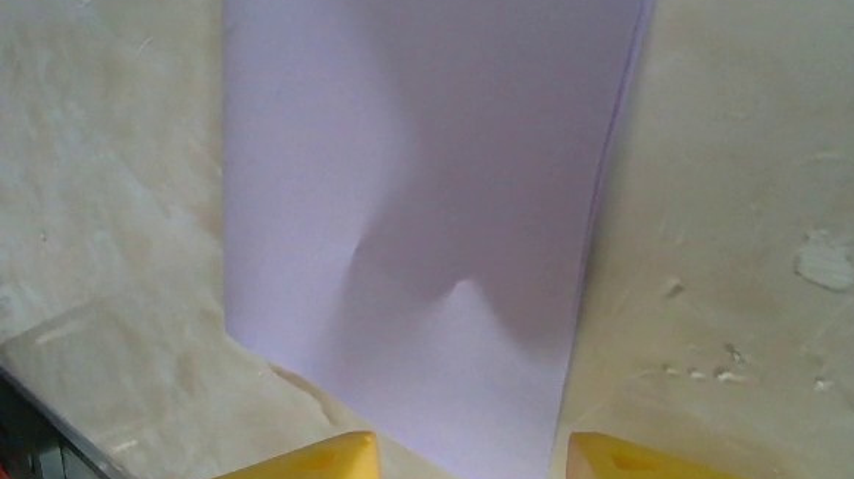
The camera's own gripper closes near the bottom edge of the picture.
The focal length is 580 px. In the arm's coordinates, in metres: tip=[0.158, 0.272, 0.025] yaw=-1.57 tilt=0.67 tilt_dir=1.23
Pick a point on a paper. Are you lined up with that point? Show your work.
Paper: at (432, 41)
Going straight down, the gripper lands at: (528, 416)
Offset right in the image ≈ -0.021 m
Offset up in the image ≈ 0.067 m
Image right, in the arm's axes = (cos(yaw), sin(yaw)) = (cos(-1.57), sin(-1.57)) = (0.001, -1.000)
Image up, in the arm's axes = (-sin(yaw), cos(yaw)) = (1.000, 0.001)
Move = offset right × image right + offset up × image up = -0.021 × (0.001, -1.000) + 0.067 × (1.000, 0.001) = (0.067, 0.021) m
Goal = tip + move = (0.158, 0.272) + (0.067, 0.021) = (0.225, 0.293) m
Length of the move = √(0.067² + 0.021²) = 0.070 m
Lined up (within 0.02 m)? 0.070 ≥ 0.02, so no
